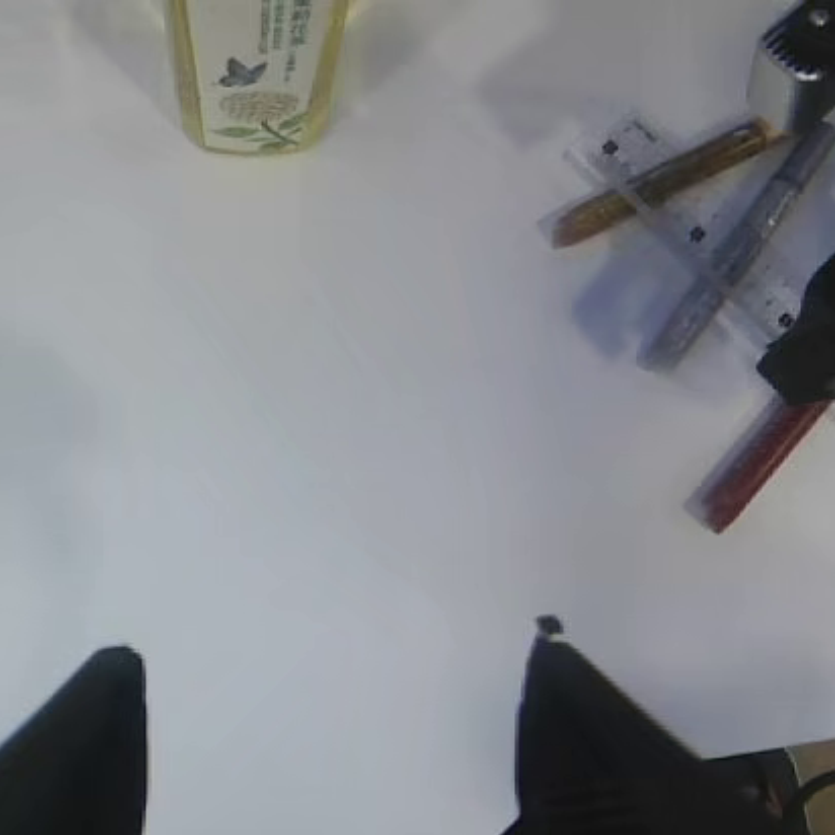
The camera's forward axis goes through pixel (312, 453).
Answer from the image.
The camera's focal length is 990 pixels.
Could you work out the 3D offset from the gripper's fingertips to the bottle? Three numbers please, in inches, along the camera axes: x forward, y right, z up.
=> [8.2, -0.8, 6.3]
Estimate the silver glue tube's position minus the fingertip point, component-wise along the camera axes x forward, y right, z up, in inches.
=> [11.7, 6.9, 4.5]
